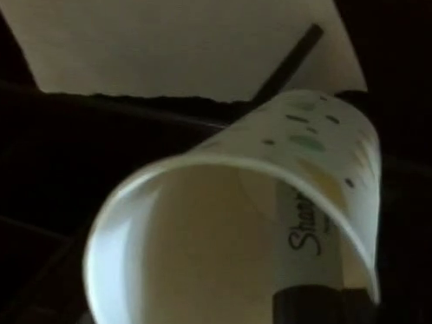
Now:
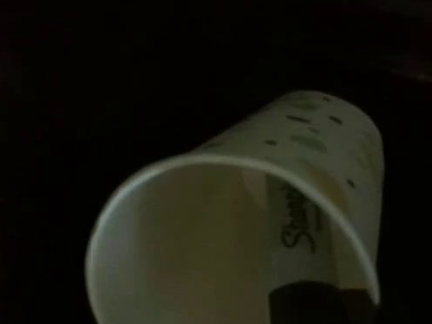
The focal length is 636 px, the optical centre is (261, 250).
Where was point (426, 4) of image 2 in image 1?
hidden
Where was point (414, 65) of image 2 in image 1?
hidden
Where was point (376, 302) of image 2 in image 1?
on the gripper
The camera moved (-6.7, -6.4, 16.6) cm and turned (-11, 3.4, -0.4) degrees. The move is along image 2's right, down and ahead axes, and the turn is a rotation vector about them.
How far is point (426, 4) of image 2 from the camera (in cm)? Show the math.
In image 1: hidden, so can't triangulate
Depth ≈ 28.5 cm
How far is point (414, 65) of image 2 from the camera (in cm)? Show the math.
In image 1: hidden, so can't triangulate
Depth ≈ 30.5 cm
